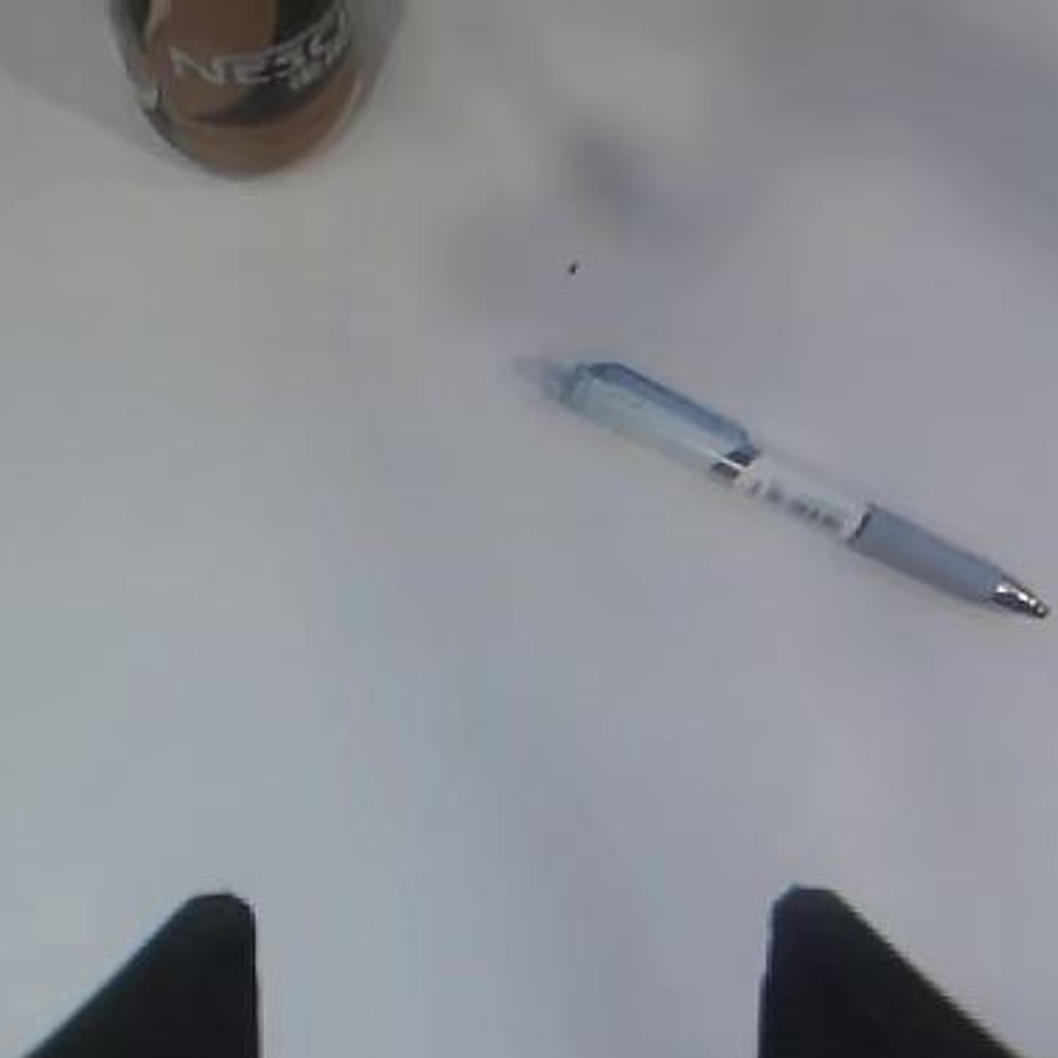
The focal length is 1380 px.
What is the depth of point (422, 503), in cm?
35.4
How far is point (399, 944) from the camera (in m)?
0.35
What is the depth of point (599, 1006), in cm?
35.0
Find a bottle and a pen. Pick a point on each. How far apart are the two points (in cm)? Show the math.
Bottle: pixel (245, 82), depth ≈ 29.9 cm
Pen: pixel (607, 394), depth ≈ 35.6 cm
Gap in the image plane ≈ 10.1 cm
Depth gap = 35.6 - 29.9 = 5.7 cm
Total distance = √(gap in the image plane² + depth gap²) = √(10.1² + 5.7²) = 11.6 cm
